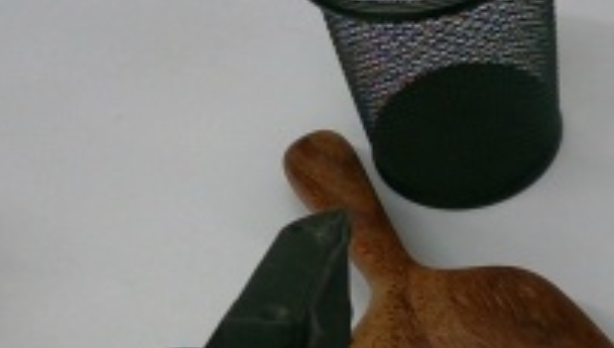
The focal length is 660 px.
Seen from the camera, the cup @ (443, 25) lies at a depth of 194 mm.
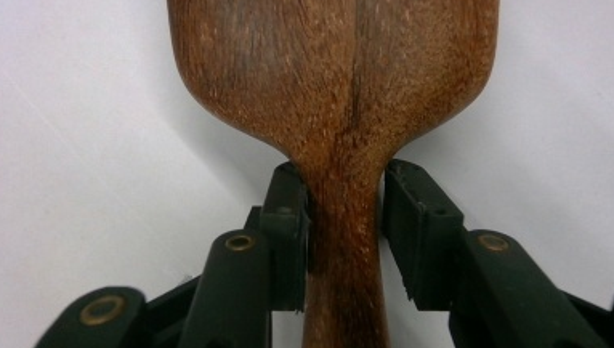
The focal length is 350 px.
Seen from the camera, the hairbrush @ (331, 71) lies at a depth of 68 mm.
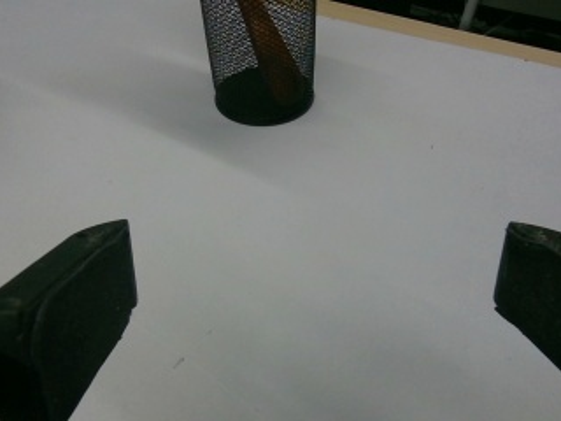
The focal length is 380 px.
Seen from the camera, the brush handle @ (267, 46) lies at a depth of 251 mm.
